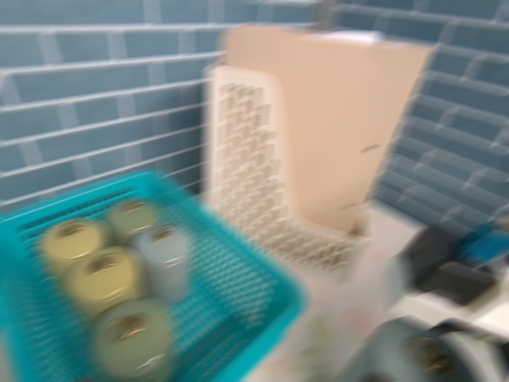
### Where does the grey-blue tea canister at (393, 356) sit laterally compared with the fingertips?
Best guess: 13.1 centimeters right.

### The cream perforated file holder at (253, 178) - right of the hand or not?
Yes

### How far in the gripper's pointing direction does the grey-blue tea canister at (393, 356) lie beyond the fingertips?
8.8 centimeters ahead.

